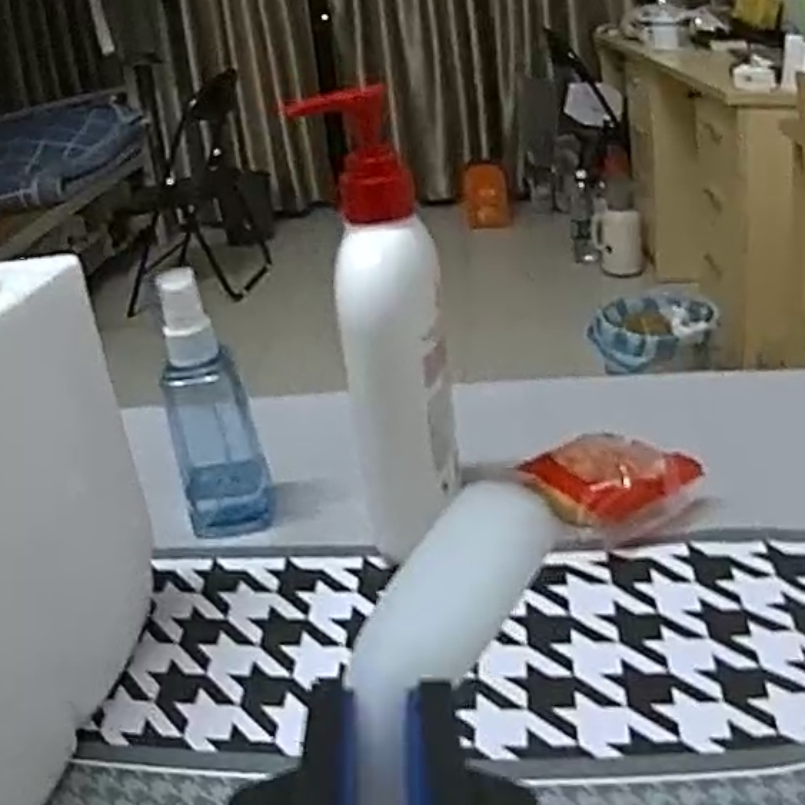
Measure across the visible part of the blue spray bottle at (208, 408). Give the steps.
True size: about 13.2 cm
Endpoints: (175, 267), (239, 535)
Size in the image = sqrt((239 - 175)^2 + (535 - 267)^2) = 276 px
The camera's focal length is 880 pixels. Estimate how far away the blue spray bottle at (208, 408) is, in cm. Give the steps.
Distance = focal length * true size / size in the image = 880 * 13.2 / 276 = 42.1 cm
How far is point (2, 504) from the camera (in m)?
0.263
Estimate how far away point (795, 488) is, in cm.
39.0
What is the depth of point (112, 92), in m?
3.407
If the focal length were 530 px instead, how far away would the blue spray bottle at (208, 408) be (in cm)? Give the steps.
Distance = focal length * true size / size in the image = 530 * 13.2 / 276 = 25.3 cm
